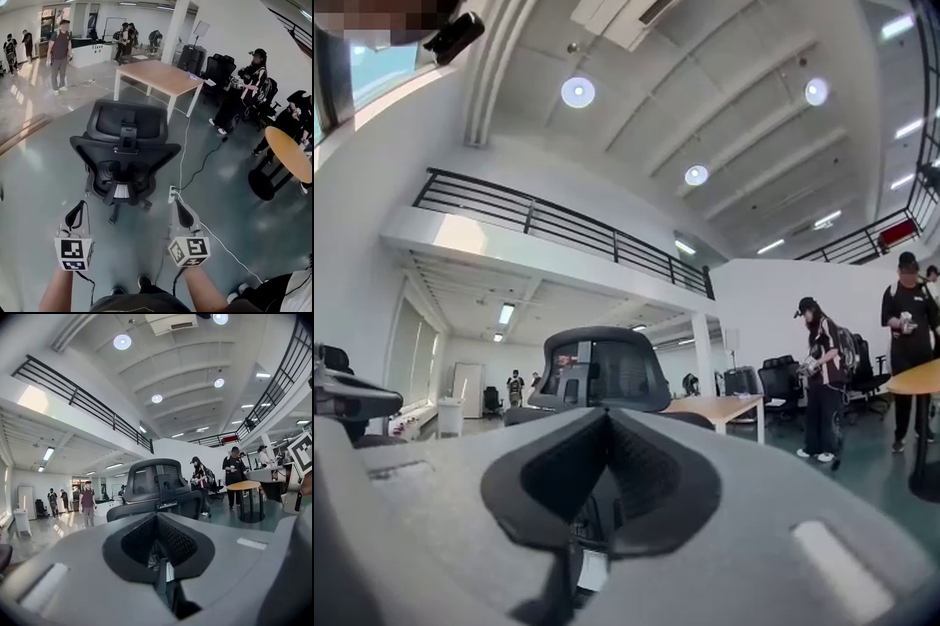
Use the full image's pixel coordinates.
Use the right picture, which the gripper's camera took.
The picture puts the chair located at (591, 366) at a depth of 36 centimeters.
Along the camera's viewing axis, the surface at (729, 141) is 350 centimeters out.
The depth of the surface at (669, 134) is 340 centimeters.
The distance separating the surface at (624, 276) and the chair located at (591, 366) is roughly 250 centimeters.
